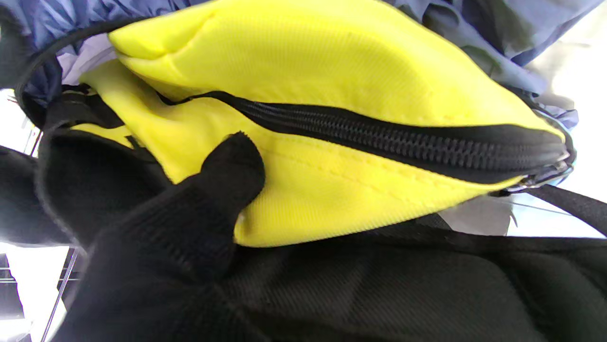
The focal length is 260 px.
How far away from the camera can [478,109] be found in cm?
7.1

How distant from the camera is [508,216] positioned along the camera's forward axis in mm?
366

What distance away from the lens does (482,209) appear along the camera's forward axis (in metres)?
0.38

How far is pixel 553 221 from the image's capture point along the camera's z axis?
0.34m

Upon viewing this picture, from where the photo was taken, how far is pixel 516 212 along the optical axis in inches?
14.24
